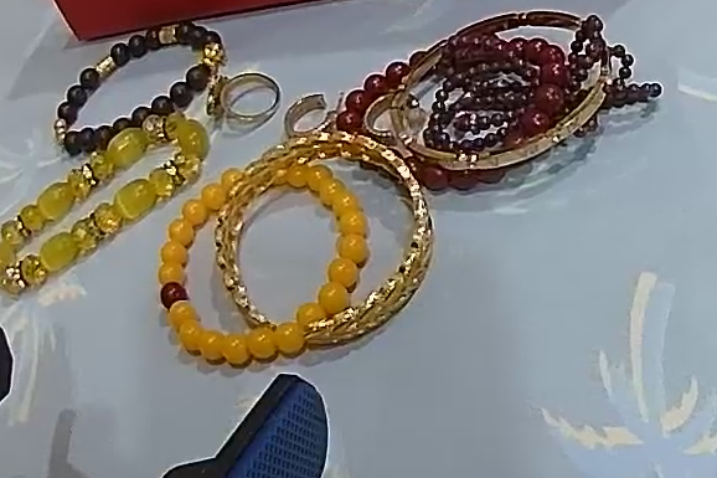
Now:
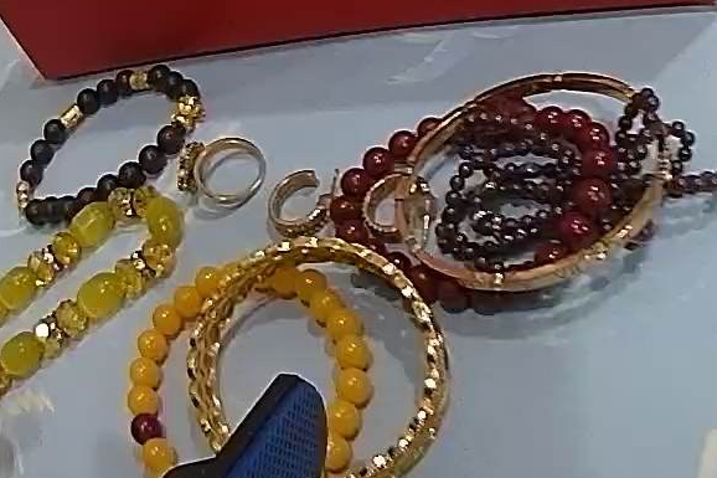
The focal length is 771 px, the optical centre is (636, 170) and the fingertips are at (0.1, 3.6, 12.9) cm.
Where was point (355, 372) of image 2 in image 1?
[355, 237]
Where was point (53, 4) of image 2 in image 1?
out of view
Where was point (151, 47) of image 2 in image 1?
[177, 9]
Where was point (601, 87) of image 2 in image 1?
[557, 21]
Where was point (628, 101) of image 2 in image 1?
[578, 28]
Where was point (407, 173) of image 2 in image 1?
[400, 91]
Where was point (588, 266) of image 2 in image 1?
[546, 152]
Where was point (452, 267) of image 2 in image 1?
[436, 155]
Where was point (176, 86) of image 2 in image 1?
[201, 37]
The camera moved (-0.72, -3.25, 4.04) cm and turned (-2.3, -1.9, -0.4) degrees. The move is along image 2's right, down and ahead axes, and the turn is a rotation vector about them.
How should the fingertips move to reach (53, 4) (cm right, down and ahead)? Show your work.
Same point in image 1: out of view, so can't triangulate
Depth by eye ≈ 18.8 cm
Right of the camera ≈ -18.4 cm
Down from the camera ≈ -5.2 cm
From the fingertips = (right, down, depth) - fingertips = (-18.4, -5.2, 18.8) - (0.1, 3.6, 12.9) = (-18.5, -8.8, 5.9) cm
Is that point where the fingertips would close? no
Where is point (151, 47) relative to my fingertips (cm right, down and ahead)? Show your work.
Same point in image 1: (177, 9)
Lens distortion: too large to triangulate
Depth by eye ≈ 20.7 cm
Right of the camera ≈ -15.4 cm
Down from the camera ≈ -3.9 cm
From the fingertips = (right, down, depth) - fingertips = (-15.4, -3.9, 20.7) - (0.1, 3.6, 12.9) = (-15.5, -7.5, 7.8) cm
Is that point where the fingertips would close? no
